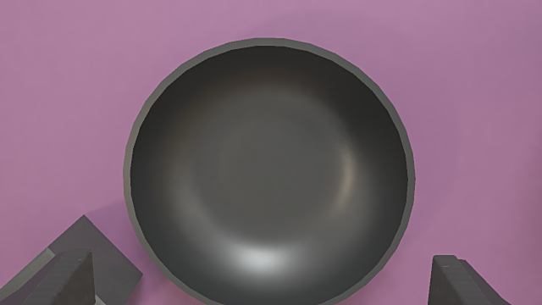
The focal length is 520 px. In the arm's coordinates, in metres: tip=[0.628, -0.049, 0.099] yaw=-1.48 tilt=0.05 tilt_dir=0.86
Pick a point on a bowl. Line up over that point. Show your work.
Bowl: pixel (268, 175)
Where the gripper would land: (273, 184)
Error right in the picture ≈ -0.002 m
Error up in the picture ≈ 0.004 m
Picture right, in the arm's axes = (cos(yaw), sin(yaw)) = (cos(-1.48), sin(-1.48)) = (0.091, -0.996)
Picture up, in the arm's axes = (-sin(yaw), cos(yaw)) = (0.996, 0.091)
Move = error right × picture right + error up × picture up = -0.002 × (0.091, -0.996) + 0.004 × (0.996, 0.091) = (0.004, 0.002) m
New position = tip + move = (0.628, -0.049) + (0.004, 0.002) = (0.632, -0.047) m
Length of the move = √(0.004² + 0.002²) = 0.004 m
Lined up before moving (within 0.02 m)? 0.004 < 0.02, so yes
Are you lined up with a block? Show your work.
Block: pixel (106, 263)
Where the gripper would land: (273, 184)
Error right in the picture ≈ -0.075 m
Error up in the picture ≈ -0.035 m
Picture right, in the arm's axes = (cos(yaw), sin(yaw)) = (cos(-1.48), sin(-1.48)) = (0.091, -0.996)
Picture up, in the arm's axes = (-sin(yaw), cos(yaw)) = (0.996, 0.091)
Move = error right × picture right + error up × picture up = -0.075 × (0.091, -0.996) + (-0.035) × (0.996, 0.091) = (-0.042, 0.072) m
New position = tip + move = (0.628, -0.049) + (-0.042, 0.072) = (0.586, 0.023) m
Length of the move = √((-0.042)² + 0.072²) = 0.083 m
Lined up (within 0.02 m)? 0.083 ≥ 0.02, so no
